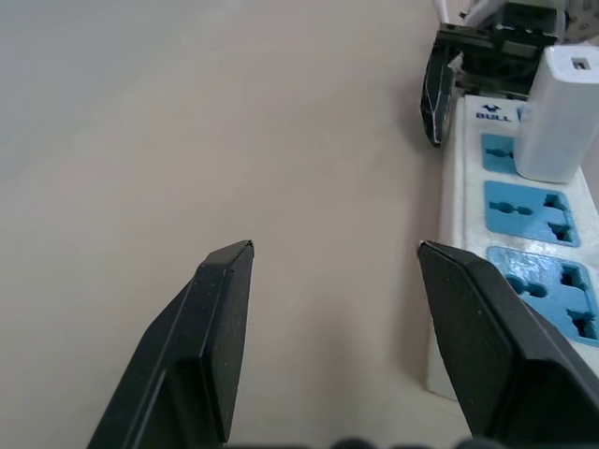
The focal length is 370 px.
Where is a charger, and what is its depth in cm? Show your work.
Pixel: (562, 112)
Edges: (548, 180), (574, 45)
Span in the image = sqrt((574 - 548)^2 + (180 - 45)^2) = 137 px
Real span: about 5.6 cm
Distance from the camera = focal length * real span / span in the image = 370 * 5.6 / 137 = 15.1 cm
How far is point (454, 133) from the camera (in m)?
0.204
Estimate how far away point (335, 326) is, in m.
0.148
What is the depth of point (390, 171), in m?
0.220
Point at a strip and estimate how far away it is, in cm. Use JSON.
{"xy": [475, 210], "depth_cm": 15.9}
